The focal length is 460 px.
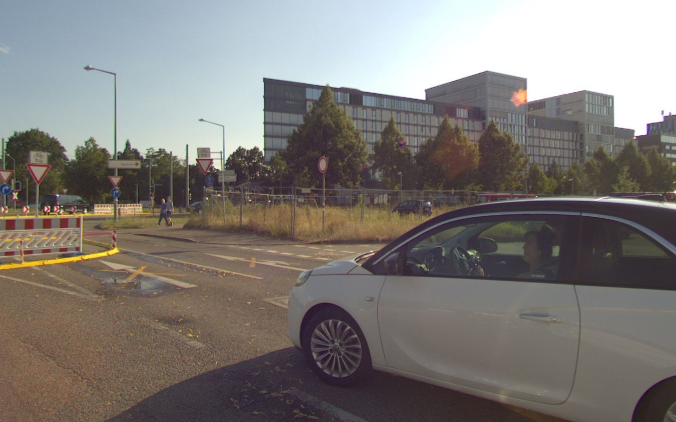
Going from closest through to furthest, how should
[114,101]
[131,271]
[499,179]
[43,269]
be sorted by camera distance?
[131,271]
[43,269]
[114,101]
[499,179]

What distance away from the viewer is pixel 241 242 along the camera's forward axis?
17352 mm

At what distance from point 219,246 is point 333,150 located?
35.2 meters

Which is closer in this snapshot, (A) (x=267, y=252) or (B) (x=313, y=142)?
(A) (x=267, y=252)

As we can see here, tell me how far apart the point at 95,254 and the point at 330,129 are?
132ft

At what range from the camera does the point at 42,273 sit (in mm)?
9739

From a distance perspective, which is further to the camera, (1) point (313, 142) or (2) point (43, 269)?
(1) point (313, 142)

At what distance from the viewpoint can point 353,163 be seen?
173 feet

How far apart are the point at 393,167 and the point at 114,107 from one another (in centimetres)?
3985

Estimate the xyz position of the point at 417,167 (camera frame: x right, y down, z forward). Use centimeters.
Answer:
(1121, -608, 6603)

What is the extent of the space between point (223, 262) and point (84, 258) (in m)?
3.58

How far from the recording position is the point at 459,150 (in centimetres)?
6349

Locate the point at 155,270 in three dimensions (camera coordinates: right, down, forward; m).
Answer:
(-4.12, 1.31, 10.28)

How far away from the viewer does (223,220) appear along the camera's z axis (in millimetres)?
23313

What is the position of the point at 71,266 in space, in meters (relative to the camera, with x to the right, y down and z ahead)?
(-6.66, 1.36, 11.25)

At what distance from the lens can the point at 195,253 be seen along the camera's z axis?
14089mm

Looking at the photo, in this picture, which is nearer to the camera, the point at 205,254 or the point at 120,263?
the point at 120,263

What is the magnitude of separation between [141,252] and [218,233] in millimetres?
6852

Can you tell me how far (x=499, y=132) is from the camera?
235ft

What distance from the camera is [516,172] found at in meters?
71.7

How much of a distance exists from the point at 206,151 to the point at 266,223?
4389mm

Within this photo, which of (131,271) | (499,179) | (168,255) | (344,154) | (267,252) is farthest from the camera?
(499,179)

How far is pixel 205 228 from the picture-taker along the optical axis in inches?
870
